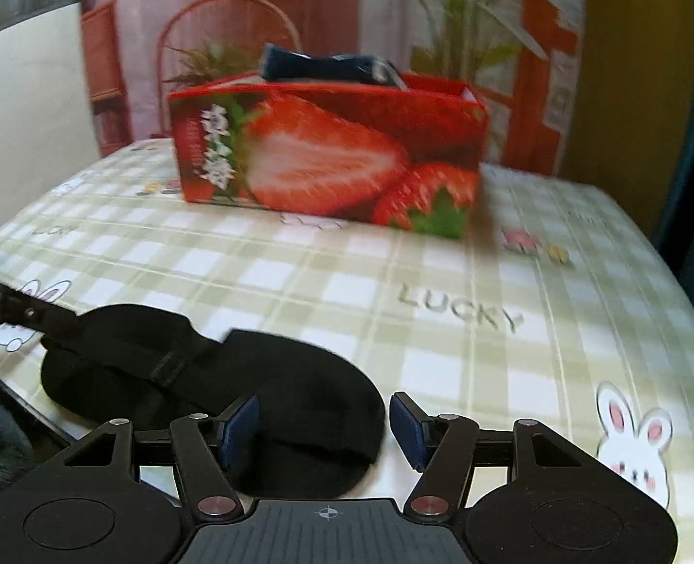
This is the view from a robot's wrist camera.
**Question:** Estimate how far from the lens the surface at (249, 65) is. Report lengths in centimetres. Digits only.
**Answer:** 67.5

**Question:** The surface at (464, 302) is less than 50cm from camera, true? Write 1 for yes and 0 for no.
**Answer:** 1

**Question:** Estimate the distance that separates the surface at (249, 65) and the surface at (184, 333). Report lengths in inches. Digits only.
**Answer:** 27.4

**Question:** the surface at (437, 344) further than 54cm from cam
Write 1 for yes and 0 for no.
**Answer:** 0

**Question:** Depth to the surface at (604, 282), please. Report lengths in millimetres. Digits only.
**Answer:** 298

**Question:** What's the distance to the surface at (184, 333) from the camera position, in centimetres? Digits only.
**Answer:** 21.3

